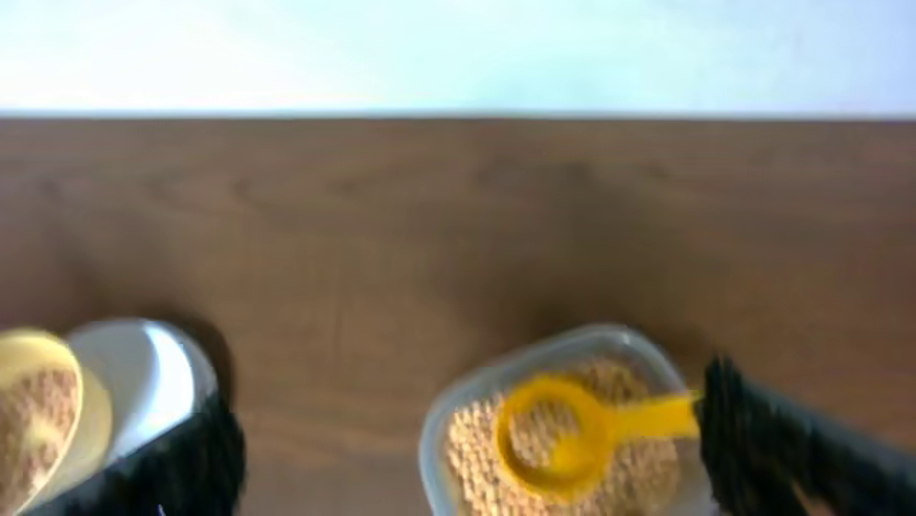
**Question:** In this wrist-cam shot, is the yellow scoop on the left or the right side of the fingers?
**Answer:** My answer: right.

**Question:** To point directly at the yellow scoop, which way does the arm need to shift in the wrist camera view, upward or downward?
**Answer:** Down.

